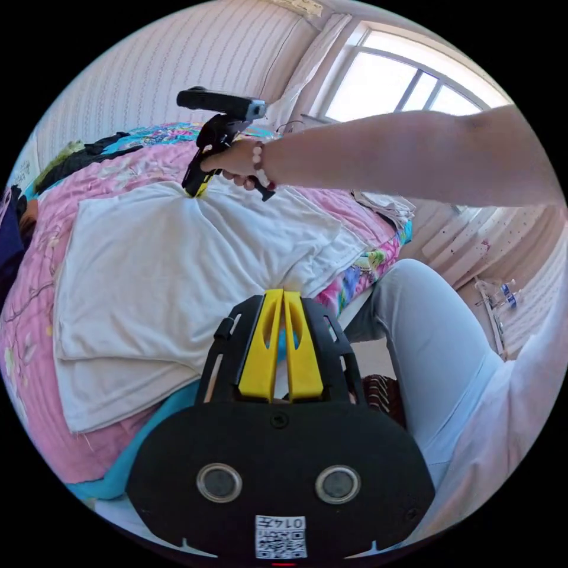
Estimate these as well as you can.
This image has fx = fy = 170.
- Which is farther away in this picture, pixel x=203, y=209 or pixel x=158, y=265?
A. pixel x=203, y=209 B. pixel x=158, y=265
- A
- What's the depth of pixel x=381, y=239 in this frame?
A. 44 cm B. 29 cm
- A
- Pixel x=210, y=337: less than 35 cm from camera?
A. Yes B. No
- A
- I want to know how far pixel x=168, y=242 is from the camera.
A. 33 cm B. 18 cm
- B
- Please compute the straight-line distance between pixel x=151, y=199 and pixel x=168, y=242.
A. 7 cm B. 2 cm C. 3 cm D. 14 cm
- D
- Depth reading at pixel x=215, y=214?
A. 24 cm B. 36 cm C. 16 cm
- A
